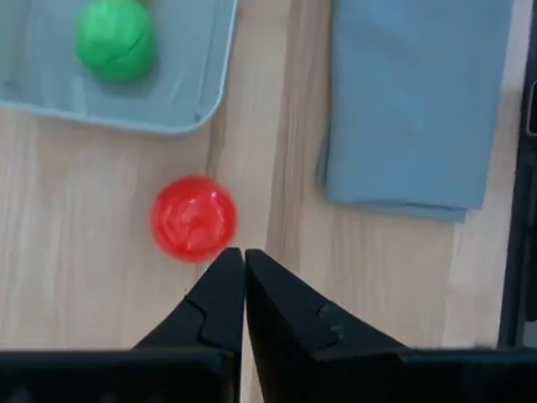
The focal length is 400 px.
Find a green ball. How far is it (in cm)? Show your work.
Pixel: (116, 44)
Opposite edges: (76, 36), (155, 36)
Apparent span = 155 − 76 = 79 px
Actual span ≈ 4.5 cm
Distance = focal length × actual span ÷ apparent span = 400 × 4.5 ÷ 79 = 22.8 cm
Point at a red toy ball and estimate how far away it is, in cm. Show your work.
Pixel: (194, 212)
Opposite edges: (193, 176), (193, 261)
Apparent span = 261 − 176 = 85 px
Actual span ≈ 5.2 cm
Distance = focal length × actual span ÷ apparent span = 400 × 5.2 ÷ 85 = 24.5 cm
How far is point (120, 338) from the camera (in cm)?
27.5
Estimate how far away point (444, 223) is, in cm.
29.3
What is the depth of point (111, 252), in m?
0.27
